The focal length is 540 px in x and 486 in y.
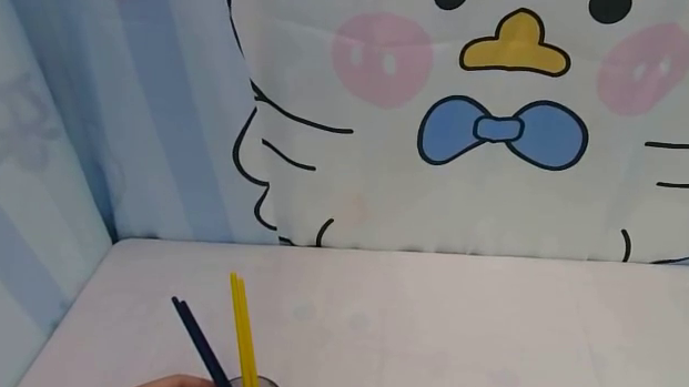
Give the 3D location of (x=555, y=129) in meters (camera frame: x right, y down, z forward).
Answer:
(0.258, -0.086, 0.633)

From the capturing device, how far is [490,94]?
630 mm

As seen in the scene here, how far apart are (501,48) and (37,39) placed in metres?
0.543

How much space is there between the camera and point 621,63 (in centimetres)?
56.1

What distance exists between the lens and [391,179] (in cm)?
70.7

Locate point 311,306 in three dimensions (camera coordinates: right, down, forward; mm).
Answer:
(-41, 160, 705)

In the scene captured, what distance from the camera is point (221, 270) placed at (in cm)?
75.5

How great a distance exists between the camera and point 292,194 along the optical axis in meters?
0.747

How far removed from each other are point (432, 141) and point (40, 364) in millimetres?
525

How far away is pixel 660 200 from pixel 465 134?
29.1 centimetres

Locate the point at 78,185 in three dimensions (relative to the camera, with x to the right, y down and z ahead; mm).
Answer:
(-329, -12, 716)

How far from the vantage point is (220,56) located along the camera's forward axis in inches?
23.29

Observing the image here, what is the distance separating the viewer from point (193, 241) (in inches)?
32.06

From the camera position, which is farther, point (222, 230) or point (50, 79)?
point (222, 230)

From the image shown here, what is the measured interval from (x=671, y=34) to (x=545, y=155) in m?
0.202

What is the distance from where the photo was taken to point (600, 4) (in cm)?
51.9

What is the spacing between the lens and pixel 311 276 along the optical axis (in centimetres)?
74.9

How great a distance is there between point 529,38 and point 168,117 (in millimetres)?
422

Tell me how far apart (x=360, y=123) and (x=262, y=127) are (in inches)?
4.99
